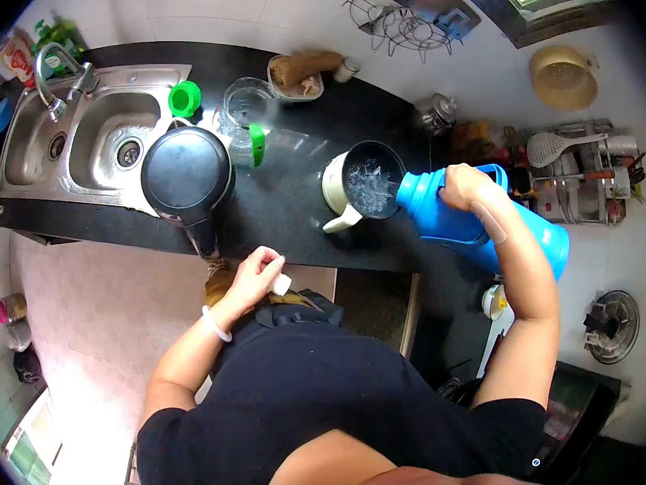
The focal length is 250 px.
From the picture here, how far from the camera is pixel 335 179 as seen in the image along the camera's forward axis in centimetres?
52.6

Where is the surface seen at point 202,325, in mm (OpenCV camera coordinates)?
(-185, 128, 333)

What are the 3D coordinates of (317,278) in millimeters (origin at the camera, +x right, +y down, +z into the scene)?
(-30, 206, 1408)

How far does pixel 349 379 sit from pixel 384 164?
514 millimetres

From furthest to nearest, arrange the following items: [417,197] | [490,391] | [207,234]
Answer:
[417,197] > [207,234] > [490,391]

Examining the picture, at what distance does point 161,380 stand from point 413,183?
1.769ft

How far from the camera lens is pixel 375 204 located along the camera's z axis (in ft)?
1.91

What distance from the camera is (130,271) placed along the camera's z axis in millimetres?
1038

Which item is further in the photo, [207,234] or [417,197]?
[417,197]

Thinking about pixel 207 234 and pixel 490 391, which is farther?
pixel 207 234

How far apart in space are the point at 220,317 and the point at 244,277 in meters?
0.08

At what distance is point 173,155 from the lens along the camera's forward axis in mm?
264

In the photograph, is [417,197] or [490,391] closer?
[490,391]

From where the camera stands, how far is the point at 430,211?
1.364 ft

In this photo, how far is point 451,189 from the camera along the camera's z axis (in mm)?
319

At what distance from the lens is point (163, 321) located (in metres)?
1.07

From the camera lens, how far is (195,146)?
27.5cm

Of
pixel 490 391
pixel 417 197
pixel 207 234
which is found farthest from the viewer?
pixel 417 197

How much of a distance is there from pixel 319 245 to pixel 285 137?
298 millimetres

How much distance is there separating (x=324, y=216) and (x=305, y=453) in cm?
52.8

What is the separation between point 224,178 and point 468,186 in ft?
1.09

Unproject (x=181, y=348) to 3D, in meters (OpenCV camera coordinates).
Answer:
(-0.212, 0.158, 0.302)

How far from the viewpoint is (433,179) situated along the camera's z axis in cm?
42.4
